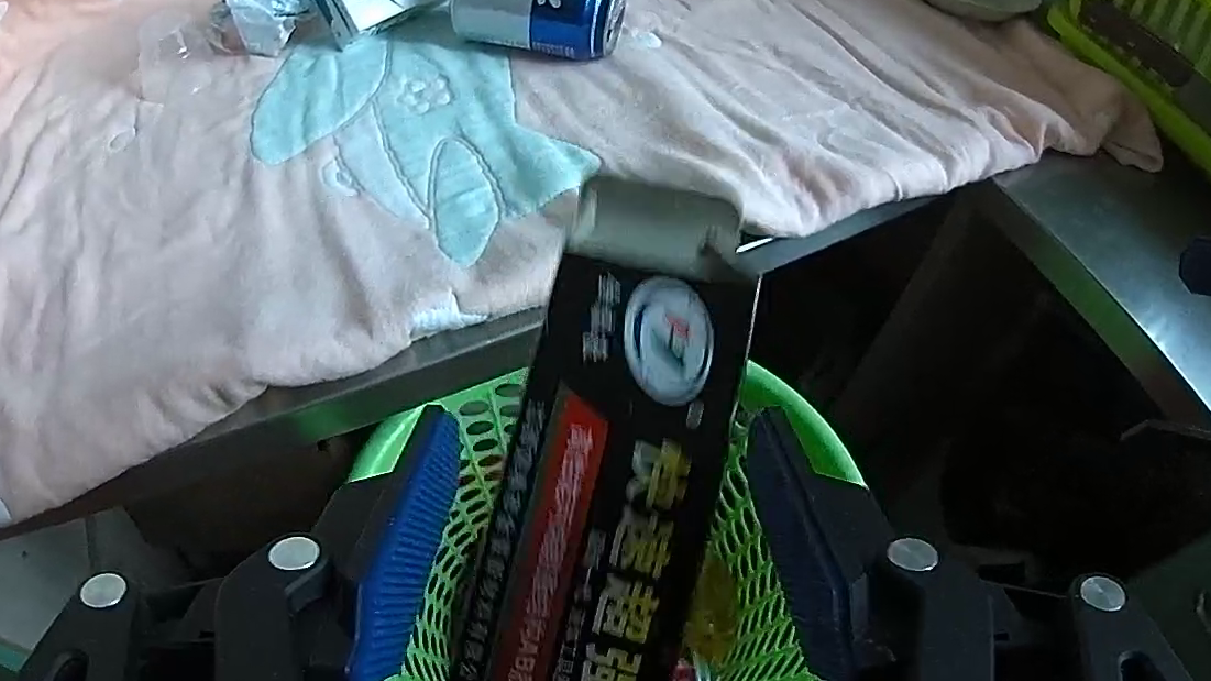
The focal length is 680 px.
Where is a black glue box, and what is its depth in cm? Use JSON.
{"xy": [589, 555], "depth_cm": 10.4}
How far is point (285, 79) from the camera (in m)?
0.426
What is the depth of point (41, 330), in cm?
26.3
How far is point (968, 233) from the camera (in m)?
0.474
